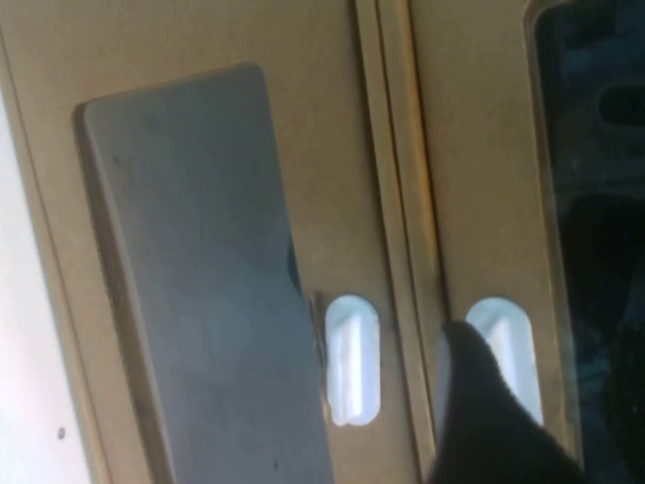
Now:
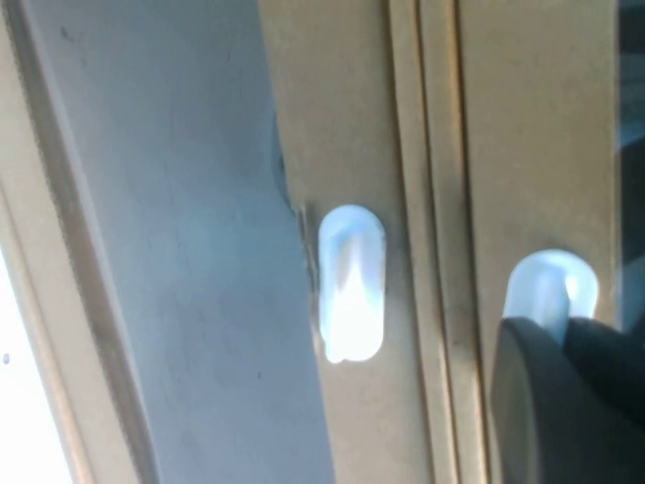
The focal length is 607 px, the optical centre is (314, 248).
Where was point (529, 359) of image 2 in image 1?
on the gripper
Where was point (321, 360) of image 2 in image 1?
[329, 425]
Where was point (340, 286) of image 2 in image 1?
[343, 362]
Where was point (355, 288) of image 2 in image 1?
[355, 364]
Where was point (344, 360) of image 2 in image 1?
[348, 424]
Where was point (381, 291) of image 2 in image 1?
[377, 365]
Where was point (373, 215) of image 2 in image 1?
[368, 303]
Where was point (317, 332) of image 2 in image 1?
[326, 401]
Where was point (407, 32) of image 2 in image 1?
[387, 170]
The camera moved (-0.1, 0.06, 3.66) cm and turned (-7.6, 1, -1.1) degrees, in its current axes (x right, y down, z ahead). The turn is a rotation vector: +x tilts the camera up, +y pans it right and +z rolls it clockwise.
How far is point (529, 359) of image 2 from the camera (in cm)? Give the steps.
In image 1: it moves with the camera, so can't triangulate
Estimated depth ≈ 9.6 cm
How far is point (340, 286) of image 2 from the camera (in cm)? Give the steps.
In image 1: (343, 362)
Lens distortion: small
Corrected for the turn = (343, 362) rotated by (7.6, -1, 1.1) degrees = (331, 281)
Shift in x = 331 − 340 = -9 px, too small to triangulate
Estimated depth ≈ 13.2 cm
